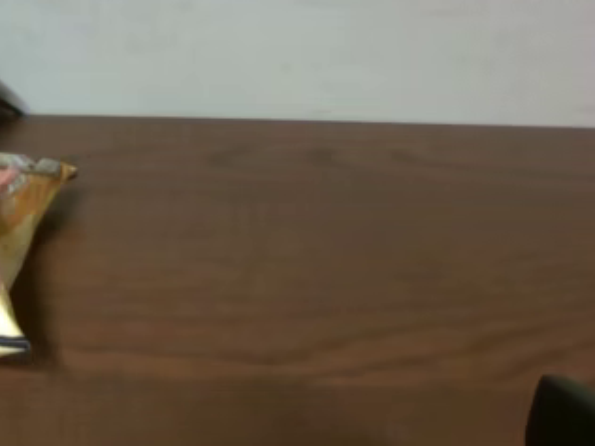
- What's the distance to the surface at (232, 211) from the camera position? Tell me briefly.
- I'd estimate 18.1 inches.
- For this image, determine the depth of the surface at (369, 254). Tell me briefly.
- Close to 16.9 inches.
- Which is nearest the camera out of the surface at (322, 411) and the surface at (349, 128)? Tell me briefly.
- The nearer one is the surface at (322, 411).
